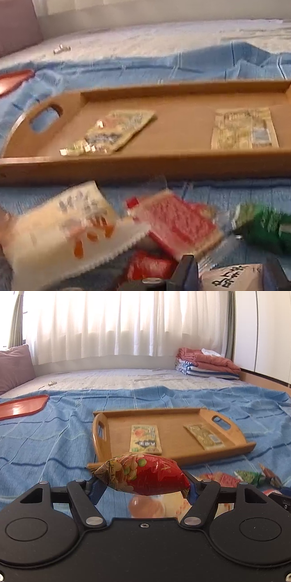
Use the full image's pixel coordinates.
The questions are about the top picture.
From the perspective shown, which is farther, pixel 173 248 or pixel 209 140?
pixel 209 140

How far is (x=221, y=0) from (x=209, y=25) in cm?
23.9

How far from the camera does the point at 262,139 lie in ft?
1.146

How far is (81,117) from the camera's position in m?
0.503

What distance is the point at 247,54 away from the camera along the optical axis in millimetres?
680

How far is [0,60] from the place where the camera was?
1.468m

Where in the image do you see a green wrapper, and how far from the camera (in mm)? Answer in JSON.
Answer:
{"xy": [273, 229], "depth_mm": 211}

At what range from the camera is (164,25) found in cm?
160.7

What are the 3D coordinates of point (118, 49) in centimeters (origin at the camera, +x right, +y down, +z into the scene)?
(-9.1, -29.4, 111.9)

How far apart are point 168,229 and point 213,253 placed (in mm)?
33

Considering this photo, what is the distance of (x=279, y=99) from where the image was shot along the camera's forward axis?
1.546 feet

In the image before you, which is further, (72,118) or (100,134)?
(72,118)

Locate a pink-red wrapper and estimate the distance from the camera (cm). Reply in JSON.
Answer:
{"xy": [179, 226], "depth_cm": 22.5}

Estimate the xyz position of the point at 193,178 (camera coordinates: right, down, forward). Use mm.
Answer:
(41, 28, 315)

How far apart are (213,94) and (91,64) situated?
0.388 m

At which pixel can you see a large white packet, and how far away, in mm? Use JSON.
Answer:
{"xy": [71, 236], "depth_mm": 203}

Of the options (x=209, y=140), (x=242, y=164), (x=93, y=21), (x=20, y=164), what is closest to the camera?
(x=242, y=164)

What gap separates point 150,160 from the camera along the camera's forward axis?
31.7cm

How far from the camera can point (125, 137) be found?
0.401 metres

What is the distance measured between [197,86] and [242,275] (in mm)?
422
